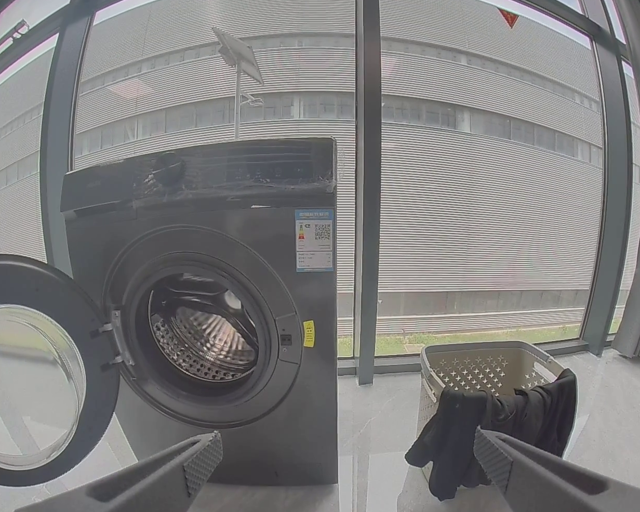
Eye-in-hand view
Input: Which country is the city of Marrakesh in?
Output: Morocco
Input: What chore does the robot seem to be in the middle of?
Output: Doing the laundry
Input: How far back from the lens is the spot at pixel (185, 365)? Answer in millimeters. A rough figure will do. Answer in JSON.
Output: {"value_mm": 556}
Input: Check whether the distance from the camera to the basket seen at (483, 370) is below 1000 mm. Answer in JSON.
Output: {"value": true}
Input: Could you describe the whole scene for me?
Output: A dark front-loading washing machine stands with its door open beside a light-coloured basket with black clothing draped over its edge. Two gripper jaws reach in from the bottom of the view. Behind them, tall windows look out on a large grey building with horizontal ridges and a strip of grass.
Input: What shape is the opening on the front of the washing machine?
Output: Round
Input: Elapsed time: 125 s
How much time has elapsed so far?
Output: 125 seconds
